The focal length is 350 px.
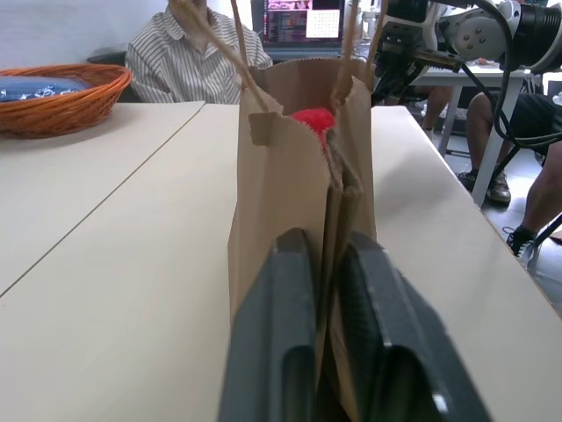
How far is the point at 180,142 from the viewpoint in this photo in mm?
519

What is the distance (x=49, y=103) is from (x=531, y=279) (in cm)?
62.4

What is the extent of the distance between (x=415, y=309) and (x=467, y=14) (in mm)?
385

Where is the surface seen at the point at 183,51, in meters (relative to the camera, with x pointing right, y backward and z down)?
(-0.265, -0.922, -0.432)

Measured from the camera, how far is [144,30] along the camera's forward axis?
91.6 cm

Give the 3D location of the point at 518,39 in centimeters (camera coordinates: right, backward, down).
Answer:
(23.9, -34.8, -17.6)

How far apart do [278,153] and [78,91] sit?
544 millimetres

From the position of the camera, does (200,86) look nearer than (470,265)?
No

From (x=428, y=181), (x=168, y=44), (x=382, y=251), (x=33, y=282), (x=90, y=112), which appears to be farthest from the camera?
(x=168, y=44)

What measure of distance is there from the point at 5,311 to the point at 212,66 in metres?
0.85

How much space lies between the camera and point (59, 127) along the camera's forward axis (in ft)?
1.82

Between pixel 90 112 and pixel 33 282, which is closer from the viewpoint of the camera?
pixel 33 282

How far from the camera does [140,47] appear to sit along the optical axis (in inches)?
35.53

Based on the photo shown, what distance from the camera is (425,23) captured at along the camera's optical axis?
0.33 metres

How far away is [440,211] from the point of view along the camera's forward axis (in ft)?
1.14

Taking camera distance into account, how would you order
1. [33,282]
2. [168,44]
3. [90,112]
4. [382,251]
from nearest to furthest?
1. [382,251]
2. [33,282]
3. [90,112]
4. [168,44]

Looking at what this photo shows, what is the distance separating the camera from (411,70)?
352mm

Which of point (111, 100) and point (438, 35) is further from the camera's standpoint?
point (111, 100)

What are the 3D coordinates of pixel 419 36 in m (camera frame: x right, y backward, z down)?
(0.132, -0.332, -0.170)

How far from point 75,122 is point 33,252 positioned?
33.8cm

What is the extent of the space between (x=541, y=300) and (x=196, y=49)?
3.087 feet

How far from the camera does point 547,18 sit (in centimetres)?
33.9

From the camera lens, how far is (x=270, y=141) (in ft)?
0.35
